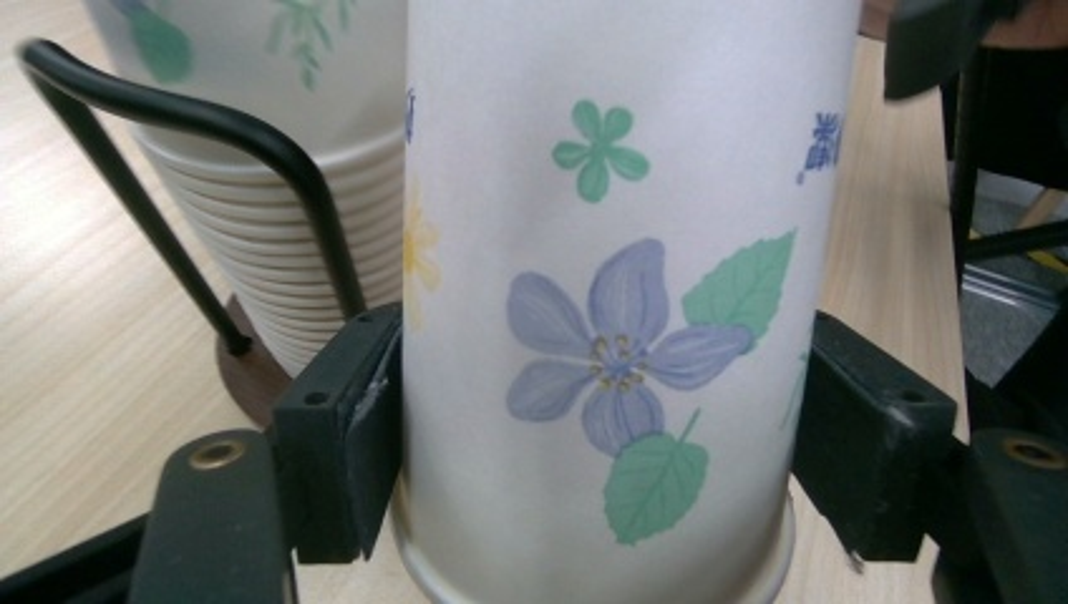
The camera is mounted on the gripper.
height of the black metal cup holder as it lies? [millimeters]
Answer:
130 millimeters
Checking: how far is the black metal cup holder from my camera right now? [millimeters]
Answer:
97 millimeters
